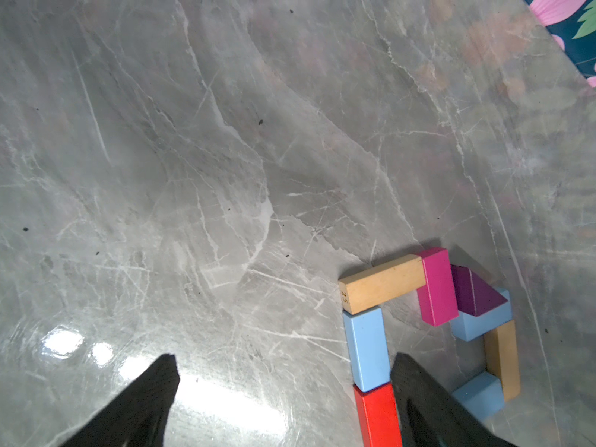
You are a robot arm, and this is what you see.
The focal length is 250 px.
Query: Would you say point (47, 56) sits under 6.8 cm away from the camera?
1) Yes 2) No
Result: 2
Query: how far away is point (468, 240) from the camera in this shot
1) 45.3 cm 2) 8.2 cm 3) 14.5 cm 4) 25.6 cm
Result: 4
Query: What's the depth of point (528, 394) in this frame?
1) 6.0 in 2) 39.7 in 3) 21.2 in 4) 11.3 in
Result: 4
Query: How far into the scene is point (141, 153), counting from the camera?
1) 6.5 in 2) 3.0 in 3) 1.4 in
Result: 1
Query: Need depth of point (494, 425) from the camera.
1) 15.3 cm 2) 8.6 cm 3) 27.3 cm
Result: 3
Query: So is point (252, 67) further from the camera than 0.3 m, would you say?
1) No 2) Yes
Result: 1
